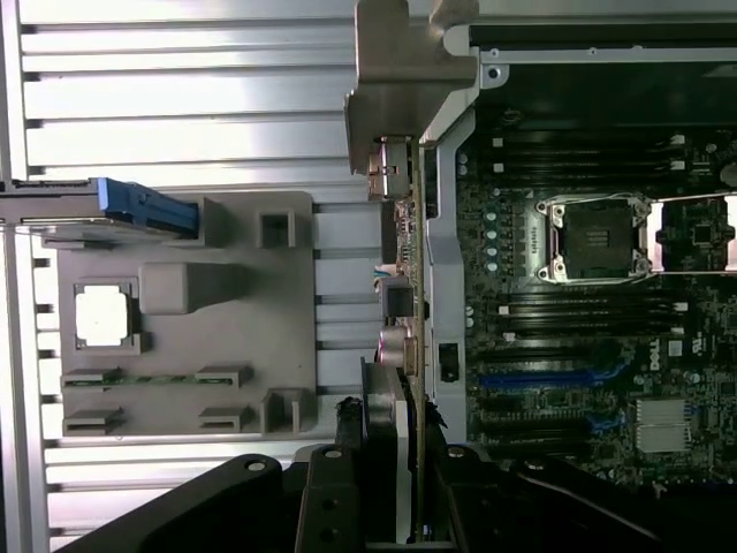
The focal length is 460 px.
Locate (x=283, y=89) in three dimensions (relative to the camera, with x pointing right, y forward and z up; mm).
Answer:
(-72, 389, 166)

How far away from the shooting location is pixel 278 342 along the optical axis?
39.0 cm

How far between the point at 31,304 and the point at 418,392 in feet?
1.335

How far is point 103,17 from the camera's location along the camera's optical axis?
0.387m

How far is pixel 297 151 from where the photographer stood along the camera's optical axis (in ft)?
1.282

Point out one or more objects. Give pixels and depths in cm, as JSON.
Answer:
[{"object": "silver bracket", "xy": [392, 81], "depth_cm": 9.6}]

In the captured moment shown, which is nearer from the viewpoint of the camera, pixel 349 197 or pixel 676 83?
pixel 676 83

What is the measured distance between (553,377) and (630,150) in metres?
0.199

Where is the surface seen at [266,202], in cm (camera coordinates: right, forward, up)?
(-8.6, 38.6, 6.8)

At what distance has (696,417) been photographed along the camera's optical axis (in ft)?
1.260

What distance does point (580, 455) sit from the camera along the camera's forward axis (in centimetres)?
38.3

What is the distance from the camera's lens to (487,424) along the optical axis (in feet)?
1.253

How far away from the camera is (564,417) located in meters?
0.382

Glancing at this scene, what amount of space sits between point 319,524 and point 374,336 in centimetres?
32.0

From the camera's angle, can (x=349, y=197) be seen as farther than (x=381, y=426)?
Yes

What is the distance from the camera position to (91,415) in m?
0.372

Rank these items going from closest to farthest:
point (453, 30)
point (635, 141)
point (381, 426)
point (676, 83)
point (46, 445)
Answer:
point (381, 426) → point (453, 30) → point (676, 83) → point (635, 141) → point (46, 445)

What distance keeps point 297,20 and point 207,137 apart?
0.127 meters
